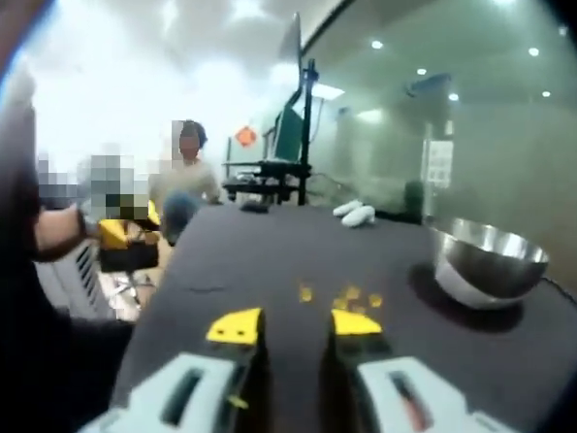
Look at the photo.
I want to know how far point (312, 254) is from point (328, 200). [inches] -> 42.8 in
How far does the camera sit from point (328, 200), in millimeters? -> 1383 mm
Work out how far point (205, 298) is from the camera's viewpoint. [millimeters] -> 195 mm
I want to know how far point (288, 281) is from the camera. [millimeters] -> 248 mm
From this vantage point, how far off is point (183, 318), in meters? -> 0.157 m
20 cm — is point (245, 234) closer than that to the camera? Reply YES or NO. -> NO
